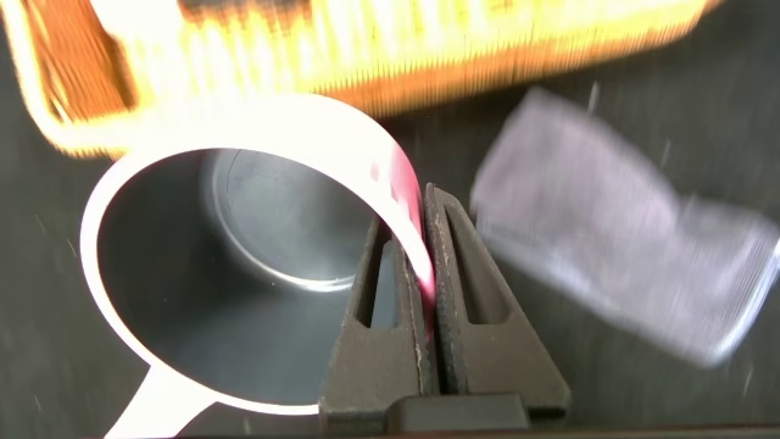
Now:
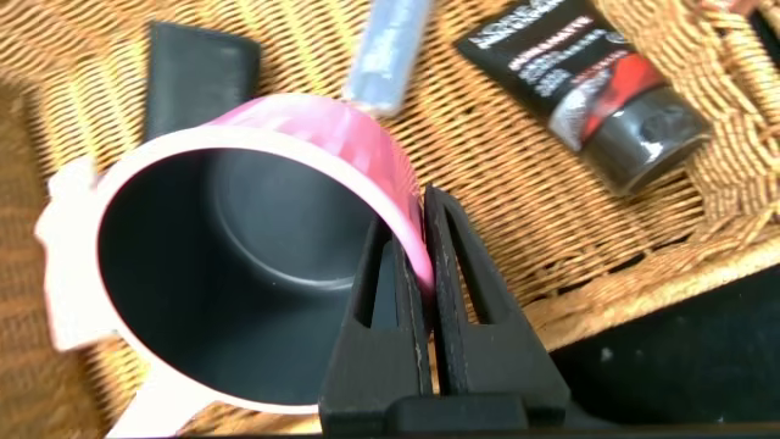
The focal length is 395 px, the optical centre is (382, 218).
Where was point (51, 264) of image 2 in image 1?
out of view
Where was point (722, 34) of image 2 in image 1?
out of view
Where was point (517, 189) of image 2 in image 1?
out of view
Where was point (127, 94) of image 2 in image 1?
out of view
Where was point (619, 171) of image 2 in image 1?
out of view
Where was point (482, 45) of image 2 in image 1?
out of view
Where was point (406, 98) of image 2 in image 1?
out of view
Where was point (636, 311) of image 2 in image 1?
[642, 7]
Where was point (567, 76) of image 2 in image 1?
out of view
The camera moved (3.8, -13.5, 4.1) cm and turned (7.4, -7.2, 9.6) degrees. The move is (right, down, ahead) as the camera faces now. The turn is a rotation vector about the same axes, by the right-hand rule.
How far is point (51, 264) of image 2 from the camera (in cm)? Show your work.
In image 1: out of view, so can't triangulate
Depth by eye ≈ 24.3 cm
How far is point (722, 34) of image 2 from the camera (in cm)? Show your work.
In image 1: out of view, so can't triangulate
Depth by eye ≈ 15.6 cm
